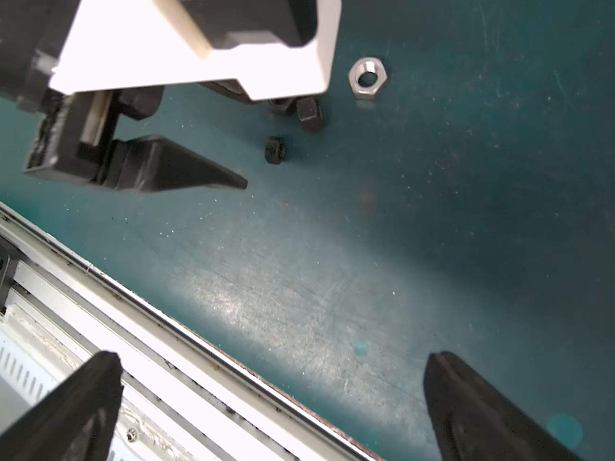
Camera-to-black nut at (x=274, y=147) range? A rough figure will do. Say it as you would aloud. Twenty-four centimetres.
